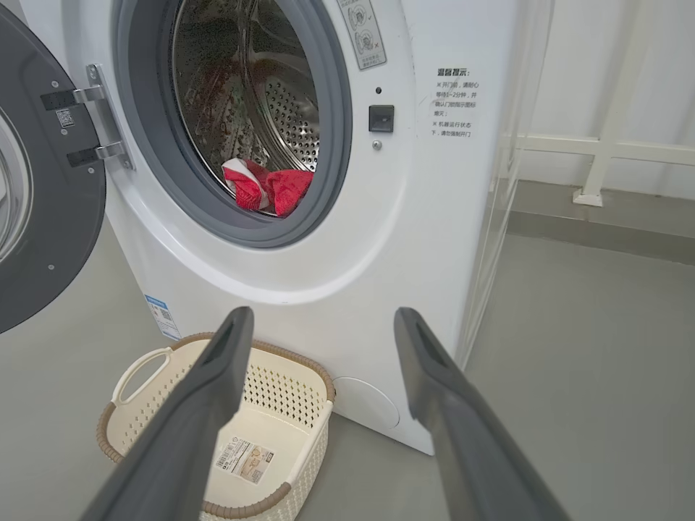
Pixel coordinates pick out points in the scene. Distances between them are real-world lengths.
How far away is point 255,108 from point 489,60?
0.629 metres

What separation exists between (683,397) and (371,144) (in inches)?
26.77

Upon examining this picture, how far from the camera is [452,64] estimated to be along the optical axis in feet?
0.846

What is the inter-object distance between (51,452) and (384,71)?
73.7 cm

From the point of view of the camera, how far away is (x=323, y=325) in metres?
0.454

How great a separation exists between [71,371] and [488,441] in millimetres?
878

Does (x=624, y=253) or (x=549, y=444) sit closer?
(x=549, y=444)

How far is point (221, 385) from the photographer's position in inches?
2.91

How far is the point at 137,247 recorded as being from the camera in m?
0.576

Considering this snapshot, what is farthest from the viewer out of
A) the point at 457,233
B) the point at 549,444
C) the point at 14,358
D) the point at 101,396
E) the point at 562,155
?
the point at 562,155

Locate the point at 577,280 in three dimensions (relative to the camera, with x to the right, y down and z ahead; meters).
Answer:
(0.541, 0.049, 0.885)

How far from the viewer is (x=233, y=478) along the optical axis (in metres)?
0.485

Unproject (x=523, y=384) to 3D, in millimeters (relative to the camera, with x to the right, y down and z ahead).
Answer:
(304, 217, 630)

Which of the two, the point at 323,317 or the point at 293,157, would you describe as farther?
the point at 293,157

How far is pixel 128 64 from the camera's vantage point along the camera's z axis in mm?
414

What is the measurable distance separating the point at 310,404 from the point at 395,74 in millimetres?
445

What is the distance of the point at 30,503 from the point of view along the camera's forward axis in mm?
441

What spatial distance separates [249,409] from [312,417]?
0.120m

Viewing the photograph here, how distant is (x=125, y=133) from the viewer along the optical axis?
1.570 ft

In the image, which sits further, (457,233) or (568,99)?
(568,99)

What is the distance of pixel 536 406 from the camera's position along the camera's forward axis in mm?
591

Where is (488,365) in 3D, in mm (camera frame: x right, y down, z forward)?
(256, 194, 664)

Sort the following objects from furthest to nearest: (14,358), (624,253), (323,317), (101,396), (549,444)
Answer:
(624,253) → (14,358) → (101,396) → (549,444) → (323,317)
